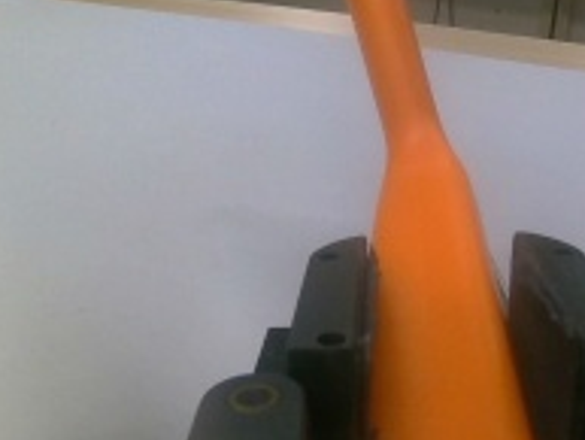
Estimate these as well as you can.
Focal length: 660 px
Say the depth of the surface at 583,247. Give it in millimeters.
223 millimeters
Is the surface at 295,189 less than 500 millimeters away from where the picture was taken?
yes
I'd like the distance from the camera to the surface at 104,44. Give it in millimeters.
417 millimeters
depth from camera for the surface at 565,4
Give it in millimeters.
1348 millimeters
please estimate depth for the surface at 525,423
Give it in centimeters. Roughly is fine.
8 centimeters
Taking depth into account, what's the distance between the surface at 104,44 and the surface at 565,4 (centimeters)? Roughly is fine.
121 centimeters
